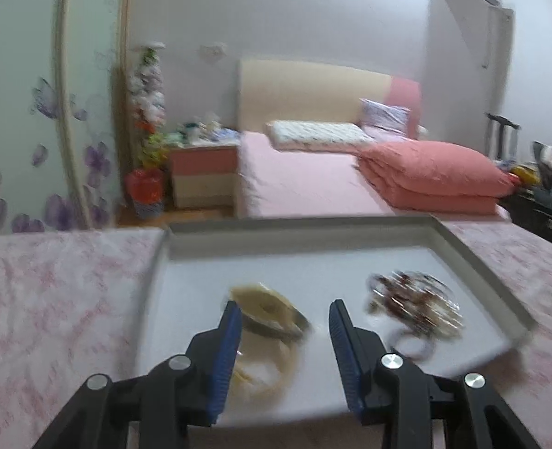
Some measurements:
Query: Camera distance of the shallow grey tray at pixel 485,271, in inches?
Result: Maybe 9.3 in.
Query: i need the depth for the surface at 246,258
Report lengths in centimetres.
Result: That's 28.4 cm.
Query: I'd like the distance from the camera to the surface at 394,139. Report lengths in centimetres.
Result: Depth: 184.5 cm.
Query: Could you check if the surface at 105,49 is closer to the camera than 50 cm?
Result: nope
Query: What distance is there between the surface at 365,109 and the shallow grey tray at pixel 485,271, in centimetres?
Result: Just about 197.3 cm.
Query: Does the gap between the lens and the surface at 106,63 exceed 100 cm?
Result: yep
